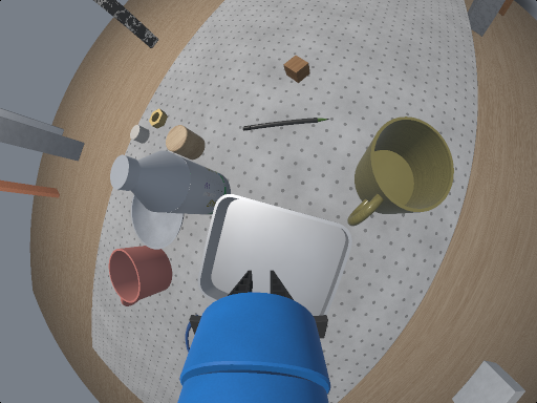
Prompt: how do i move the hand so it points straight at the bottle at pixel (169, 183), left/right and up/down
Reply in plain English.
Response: Just 8.5 cm left and 8.3 cm up.

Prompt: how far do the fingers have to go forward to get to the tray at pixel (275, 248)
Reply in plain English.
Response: 9.2 cm ahead.

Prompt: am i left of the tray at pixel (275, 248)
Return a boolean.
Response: True

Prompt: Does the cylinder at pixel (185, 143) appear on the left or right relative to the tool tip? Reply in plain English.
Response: I'm going with left.

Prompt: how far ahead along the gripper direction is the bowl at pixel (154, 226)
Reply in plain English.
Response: 14.8 cm from the fingertips.

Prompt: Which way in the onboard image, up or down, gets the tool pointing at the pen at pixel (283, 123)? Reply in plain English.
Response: Up from the camera's view.

